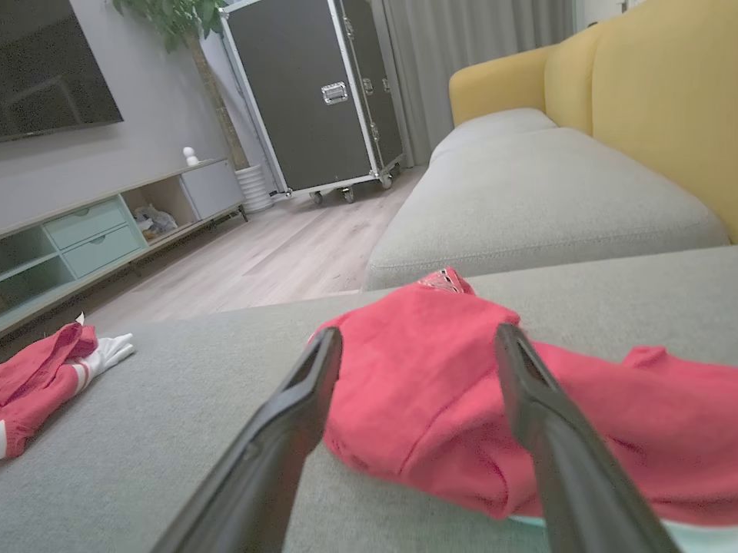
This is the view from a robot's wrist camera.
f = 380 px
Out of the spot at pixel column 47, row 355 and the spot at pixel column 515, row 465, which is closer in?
spot at pixel column 515, row 465
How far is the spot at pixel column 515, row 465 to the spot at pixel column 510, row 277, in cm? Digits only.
26
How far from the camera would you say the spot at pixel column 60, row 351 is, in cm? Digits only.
42
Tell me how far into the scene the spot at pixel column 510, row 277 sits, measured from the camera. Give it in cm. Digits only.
38
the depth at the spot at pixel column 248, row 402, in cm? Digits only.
30
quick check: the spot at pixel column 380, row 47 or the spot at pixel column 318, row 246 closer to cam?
spot at pixel column 318, row 246
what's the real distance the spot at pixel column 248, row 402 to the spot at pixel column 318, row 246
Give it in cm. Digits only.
175
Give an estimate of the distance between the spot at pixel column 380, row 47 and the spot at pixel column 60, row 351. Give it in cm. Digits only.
349
